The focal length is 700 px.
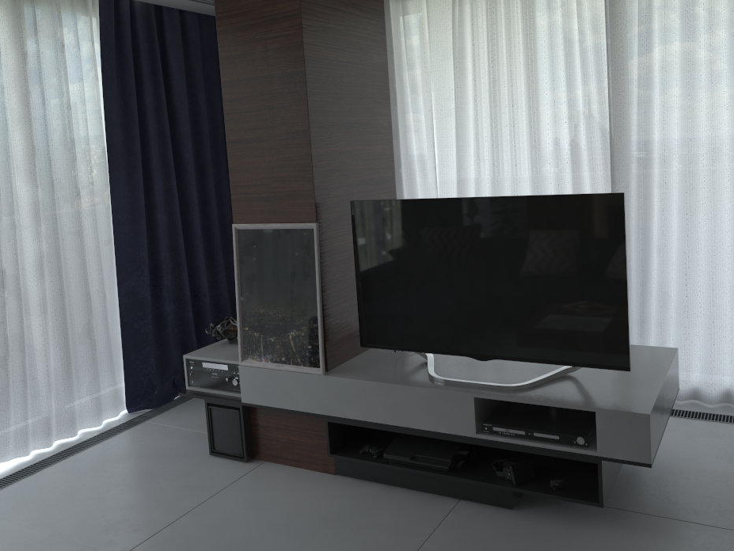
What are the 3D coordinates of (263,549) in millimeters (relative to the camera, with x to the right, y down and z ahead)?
(-403, 1061, 2832)

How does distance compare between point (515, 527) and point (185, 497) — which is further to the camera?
point (185, 497)

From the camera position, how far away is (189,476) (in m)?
3.52

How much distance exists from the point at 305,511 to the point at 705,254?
247 centimetres

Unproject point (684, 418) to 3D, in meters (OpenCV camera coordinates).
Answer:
(1.68, 0.75, 3.75)

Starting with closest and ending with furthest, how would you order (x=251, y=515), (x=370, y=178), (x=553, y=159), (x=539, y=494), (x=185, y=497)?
(x=539, y=494), (x=251, y=515), (x=185, y=497), (x=370, y=178), (x=553, y=159)

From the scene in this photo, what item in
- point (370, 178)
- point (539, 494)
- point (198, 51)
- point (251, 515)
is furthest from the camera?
point (198, 51)

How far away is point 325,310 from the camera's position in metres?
3.28

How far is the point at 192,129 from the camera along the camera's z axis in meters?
4.84

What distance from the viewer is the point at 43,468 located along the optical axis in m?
3.73

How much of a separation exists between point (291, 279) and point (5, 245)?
162 cm

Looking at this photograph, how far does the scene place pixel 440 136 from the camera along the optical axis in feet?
14.5

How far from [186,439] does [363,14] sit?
8.17 feet

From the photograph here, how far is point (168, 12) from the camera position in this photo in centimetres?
455

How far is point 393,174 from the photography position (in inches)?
150

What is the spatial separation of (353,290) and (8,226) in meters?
1.87

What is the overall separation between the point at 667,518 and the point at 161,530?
2052 millimetres

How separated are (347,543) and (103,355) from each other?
85.9 inches

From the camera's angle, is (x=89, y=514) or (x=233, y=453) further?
(x=233, y=453)

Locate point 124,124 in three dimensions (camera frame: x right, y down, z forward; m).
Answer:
(-1.50, -0.94, 4.31)

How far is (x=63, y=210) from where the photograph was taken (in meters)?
4.01

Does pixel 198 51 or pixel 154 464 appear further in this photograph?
pixel 198 51

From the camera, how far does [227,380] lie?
3.64 metres
